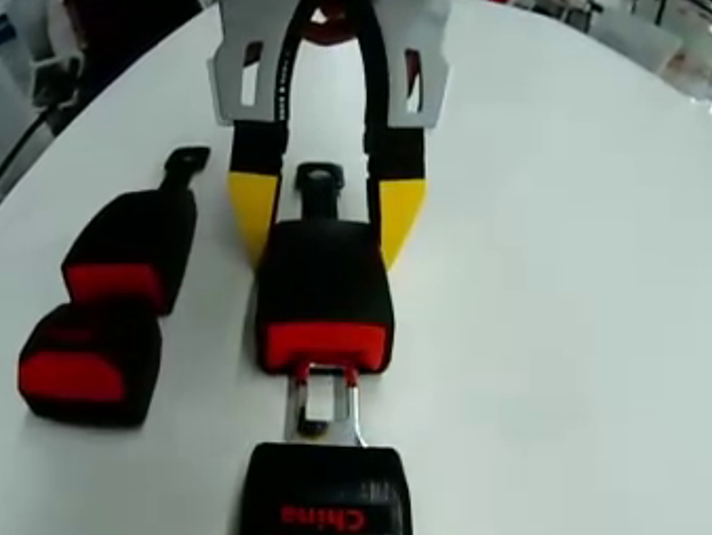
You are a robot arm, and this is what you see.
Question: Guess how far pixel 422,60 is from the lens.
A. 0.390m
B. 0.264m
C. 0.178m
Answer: C

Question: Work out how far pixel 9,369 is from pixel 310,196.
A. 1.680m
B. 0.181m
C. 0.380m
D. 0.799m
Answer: B

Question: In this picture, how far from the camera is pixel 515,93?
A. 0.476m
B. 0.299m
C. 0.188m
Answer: A

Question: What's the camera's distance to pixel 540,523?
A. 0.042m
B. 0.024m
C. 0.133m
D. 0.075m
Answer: C

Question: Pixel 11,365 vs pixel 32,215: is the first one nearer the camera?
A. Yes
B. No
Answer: A

